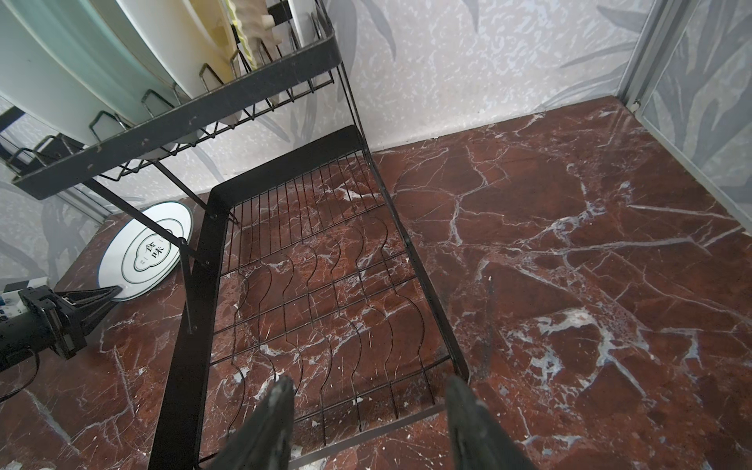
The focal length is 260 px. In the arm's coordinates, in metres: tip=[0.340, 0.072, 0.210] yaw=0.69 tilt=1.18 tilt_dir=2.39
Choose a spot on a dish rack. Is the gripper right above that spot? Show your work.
Dish rack: pixel (272, 304)
Where the gripper would land: (432, 440)
Error right in the image: about -0.205 m
Error up in the image: about 0.151 m
Image right, in the arm's axes = (cos(yaw), sin(yaw)) = (cos(0.69), sin(0.69)) = (0.771, 0.637)
Image up, in the arm's axes = (-sin(yaw), cos(yaw)) = (-0.637, 0.771)
Move = error right * image right + error up * image up = -0.205 * (0.771, 0.637) + 0.151 * (-0.637, 0.771) = (-0.254, -0.014) m
Target = tip + move = (0.340, 0.072) + (-0.254, -0.014) = (0.086, 0.058) m
Distance to move = sqrt((-0.254)^2 + (-0.014)^2) = 0.254 m
Lined up (within 0.02 m)? 0.254 >= 0.02, so no
